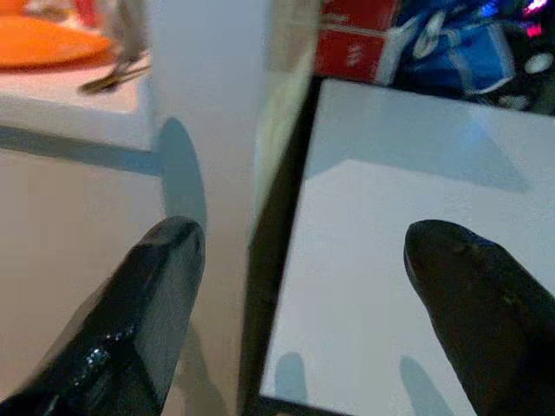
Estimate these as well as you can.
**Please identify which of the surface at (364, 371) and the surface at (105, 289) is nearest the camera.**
surface at (105, 289)

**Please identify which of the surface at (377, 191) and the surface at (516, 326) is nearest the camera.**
surface at (516, 326)

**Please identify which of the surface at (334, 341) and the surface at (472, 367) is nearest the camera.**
surface at (472, 367)

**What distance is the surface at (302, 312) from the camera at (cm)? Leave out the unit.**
22.5

